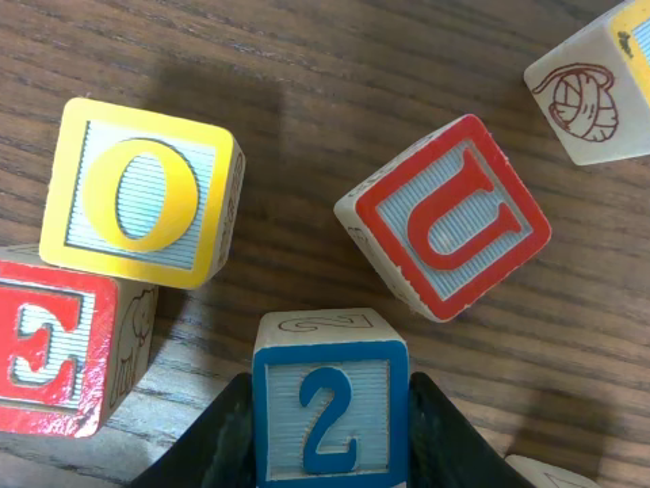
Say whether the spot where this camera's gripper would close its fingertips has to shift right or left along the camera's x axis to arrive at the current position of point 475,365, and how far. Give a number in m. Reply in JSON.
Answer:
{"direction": "right", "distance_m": 0.041}

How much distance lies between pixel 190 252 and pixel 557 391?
104 millimetres

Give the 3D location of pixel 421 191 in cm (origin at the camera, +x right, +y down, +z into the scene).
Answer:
(1.8, -1.0, 8.2)

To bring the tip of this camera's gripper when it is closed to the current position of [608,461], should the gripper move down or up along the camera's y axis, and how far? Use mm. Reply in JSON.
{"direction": "down", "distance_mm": 27}

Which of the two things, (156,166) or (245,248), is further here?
(245,248)

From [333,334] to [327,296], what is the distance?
0.079 ft

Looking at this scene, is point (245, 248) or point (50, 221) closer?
point (50, 221)

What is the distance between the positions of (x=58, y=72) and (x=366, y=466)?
10.9cm

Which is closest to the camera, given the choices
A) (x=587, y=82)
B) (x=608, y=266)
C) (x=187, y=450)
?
(x=187, y=450)

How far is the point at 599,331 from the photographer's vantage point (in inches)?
4.69

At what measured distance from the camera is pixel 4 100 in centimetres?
10.1

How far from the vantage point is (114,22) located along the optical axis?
0.335 feet

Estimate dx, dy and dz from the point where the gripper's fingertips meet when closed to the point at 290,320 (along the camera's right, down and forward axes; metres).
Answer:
(-0.007, -0.017, 0.005)

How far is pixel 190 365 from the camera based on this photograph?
10.9cm

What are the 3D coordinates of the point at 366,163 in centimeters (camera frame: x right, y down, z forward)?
(1.0, -2.0, 11.1)

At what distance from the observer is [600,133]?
0.331 ft

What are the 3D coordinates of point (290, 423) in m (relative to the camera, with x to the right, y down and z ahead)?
(-0.006, 0.033, 0.080)

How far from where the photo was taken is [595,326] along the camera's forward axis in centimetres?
11.9

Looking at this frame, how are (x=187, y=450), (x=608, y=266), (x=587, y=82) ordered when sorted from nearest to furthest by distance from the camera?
(x=187, y=450)
(x=587, y=82)
(x=608, y=266)

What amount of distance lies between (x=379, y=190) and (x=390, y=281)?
2.7cm

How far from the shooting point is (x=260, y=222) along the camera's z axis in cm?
10.9

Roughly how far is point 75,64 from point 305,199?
2.45 inches

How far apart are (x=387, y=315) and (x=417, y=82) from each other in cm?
5.9

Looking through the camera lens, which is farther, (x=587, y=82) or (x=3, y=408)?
(x=587, y=82)

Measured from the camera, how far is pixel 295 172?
109mm

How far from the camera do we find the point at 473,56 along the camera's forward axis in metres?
0.111

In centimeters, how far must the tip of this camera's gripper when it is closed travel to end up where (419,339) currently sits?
3.3
